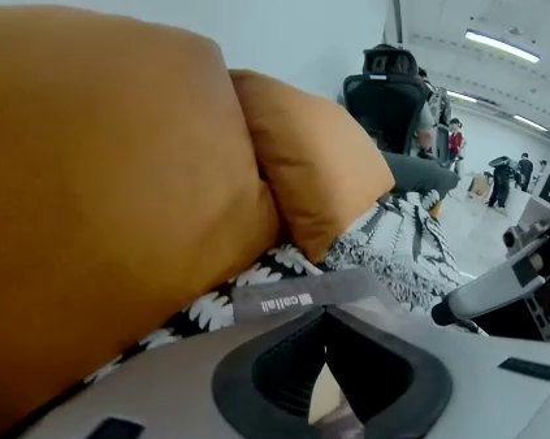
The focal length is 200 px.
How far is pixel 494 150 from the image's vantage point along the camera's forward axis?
10.847 feet

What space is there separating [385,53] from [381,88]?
0.654 feet

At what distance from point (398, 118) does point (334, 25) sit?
647mm

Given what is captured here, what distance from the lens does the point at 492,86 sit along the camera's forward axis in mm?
2206

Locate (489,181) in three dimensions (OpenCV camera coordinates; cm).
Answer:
(612.0, -107.7, 350.3)

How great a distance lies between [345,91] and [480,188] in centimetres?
619.7

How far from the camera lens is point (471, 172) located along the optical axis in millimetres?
4016

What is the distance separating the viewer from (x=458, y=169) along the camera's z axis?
2.796 m

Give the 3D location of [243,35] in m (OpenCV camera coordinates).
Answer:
(-0.120, -0.519, 0.445)

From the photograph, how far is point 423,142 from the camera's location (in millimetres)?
937

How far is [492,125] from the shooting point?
3.112 m

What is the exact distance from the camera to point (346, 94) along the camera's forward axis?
1.044 metres

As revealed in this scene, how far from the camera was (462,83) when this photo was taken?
2.793 meters

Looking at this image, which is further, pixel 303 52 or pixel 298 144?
pixel 303 52

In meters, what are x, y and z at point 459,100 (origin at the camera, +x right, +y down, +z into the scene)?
(4.903, -3.353, 3.318)

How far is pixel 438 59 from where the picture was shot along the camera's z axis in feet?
7.867

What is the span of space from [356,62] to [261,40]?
3.651ft

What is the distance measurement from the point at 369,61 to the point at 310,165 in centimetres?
109.3

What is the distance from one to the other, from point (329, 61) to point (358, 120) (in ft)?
1.332
